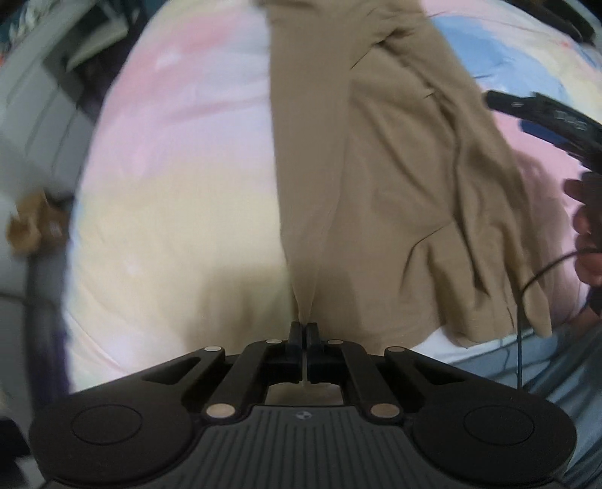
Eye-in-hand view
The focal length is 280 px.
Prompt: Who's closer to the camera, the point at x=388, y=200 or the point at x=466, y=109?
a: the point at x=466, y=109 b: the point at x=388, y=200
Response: b: the point at x=388, y=200

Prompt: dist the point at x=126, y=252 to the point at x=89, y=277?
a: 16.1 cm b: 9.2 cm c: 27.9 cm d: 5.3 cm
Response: d: 5.3 cm

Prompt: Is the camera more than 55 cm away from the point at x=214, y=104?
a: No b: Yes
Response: a: No

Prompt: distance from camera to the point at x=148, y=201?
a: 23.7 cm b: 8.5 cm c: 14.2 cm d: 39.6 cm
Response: a: 23.7 cm

